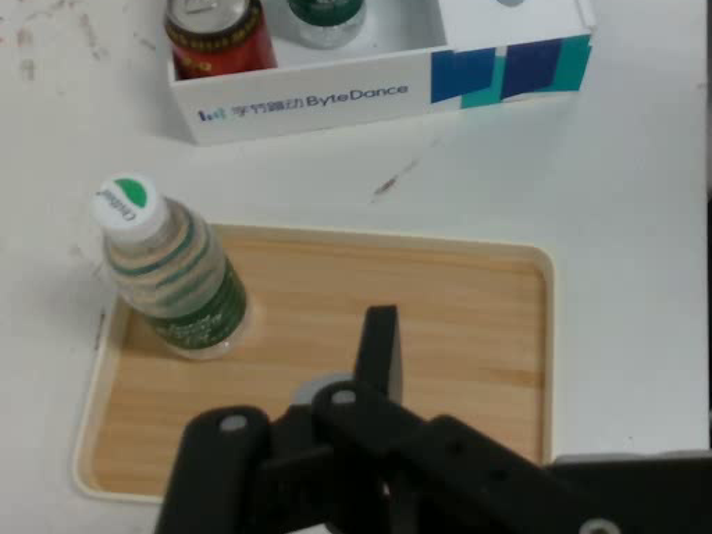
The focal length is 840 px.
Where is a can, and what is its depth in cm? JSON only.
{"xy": [214, 20], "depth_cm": 54.5}
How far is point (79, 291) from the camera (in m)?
0.584
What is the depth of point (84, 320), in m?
0.575
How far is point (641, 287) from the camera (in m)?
0.597
